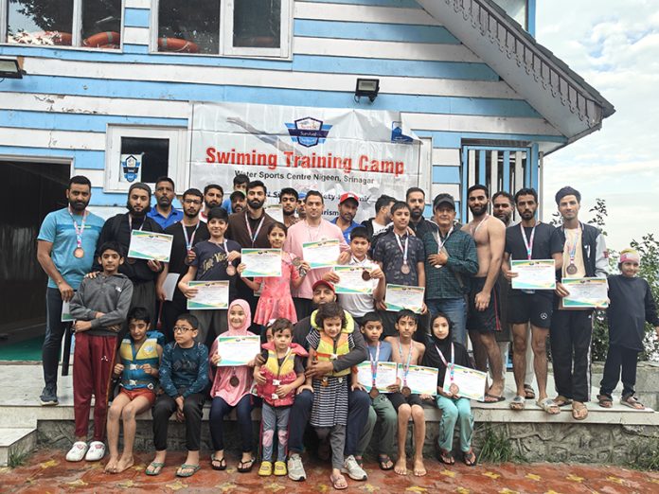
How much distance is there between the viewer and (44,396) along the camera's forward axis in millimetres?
4207

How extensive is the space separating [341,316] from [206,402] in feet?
4.82

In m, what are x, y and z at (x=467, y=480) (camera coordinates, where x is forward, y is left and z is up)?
(3.84, -1.11, -1.88)

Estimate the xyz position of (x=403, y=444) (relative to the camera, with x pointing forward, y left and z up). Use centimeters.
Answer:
(398, -62, -165)

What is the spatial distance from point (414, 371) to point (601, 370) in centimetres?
407

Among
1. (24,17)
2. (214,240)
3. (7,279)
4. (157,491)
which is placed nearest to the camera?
(157,491)

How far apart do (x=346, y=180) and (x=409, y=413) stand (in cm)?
315

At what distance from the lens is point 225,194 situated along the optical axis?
6023 millimetres

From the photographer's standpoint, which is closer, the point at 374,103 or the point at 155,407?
the point at 155,407

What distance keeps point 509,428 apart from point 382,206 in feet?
8.17

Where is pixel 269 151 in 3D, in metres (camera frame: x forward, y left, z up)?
(6.07, 0.77, 1.21)

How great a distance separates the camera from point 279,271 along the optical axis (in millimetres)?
4168

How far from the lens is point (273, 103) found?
610cm

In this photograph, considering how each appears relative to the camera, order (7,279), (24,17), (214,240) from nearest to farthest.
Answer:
(214,240) < (24,17) < (7,279)

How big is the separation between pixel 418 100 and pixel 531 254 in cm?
271

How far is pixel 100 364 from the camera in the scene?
3.94 meters

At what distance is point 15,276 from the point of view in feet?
33.6

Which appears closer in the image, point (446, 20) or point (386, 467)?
point (386, 467)

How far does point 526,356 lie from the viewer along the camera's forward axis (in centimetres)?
474

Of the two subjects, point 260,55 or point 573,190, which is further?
point 260,55

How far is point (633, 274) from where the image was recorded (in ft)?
15.6

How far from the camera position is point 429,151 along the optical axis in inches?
245

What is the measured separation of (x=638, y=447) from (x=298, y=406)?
10.6 feet
